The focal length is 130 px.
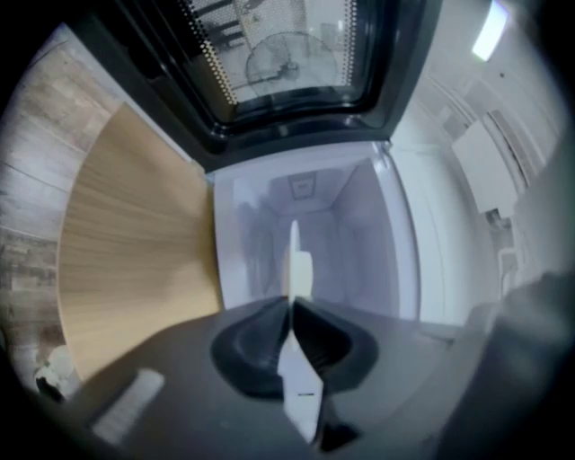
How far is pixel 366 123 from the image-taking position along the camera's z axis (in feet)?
0.348

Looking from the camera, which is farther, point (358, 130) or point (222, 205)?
point (222, 205)

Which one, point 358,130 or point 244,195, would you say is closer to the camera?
point 358,130

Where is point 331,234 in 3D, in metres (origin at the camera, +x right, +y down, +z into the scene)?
(0.126, 0.013, 0.379)

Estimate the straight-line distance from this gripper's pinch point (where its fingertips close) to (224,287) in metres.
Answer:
0.087

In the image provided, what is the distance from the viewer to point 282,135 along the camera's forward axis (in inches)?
4.75

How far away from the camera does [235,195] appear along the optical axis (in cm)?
15.8

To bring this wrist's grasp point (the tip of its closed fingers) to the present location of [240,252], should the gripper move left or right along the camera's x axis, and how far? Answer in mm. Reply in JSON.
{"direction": "left", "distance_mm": 62}

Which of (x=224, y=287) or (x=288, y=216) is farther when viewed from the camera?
(x=288, y=216)

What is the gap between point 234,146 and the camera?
12.4 centimetres

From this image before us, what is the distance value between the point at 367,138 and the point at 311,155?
7.0 cm

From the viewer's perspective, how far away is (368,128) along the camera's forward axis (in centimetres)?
11.2

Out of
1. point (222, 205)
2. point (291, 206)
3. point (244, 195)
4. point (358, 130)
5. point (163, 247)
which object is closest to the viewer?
point (163, 247)

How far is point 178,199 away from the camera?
117 mm

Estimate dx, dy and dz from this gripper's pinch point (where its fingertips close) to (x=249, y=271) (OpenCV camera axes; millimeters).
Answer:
(-54, -4, 42)

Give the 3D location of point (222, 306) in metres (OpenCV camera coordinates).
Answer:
(-0.086, 0.101, 0.153)

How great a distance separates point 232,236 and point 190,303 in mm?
83

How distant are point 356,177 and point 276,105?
147 millimetres

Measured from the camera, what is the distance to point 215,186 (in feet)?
0.515

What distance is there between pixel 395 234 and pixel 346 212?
151 millimetres

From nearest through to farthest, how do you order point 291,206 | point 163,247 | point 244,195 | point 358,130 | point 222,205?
point 163,247 → point 358,130 → point 222,205 → point 244,195 → point 291,206

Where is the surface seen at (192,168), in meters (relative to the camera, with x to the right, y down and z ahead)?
(-0.119, -0.076, 0.140)

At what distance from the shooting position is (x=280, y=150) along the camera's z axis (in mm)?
139

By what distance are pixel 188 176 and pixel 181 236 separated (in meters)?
0.073

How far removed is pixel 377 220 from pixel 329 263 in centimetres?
23.9

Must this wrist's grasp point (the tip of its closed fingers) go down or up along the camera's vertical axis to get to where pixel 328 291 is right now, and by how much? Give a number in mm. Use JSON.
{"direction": "down", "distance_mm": 124}

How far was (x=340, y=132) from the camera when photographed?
0.120 metres
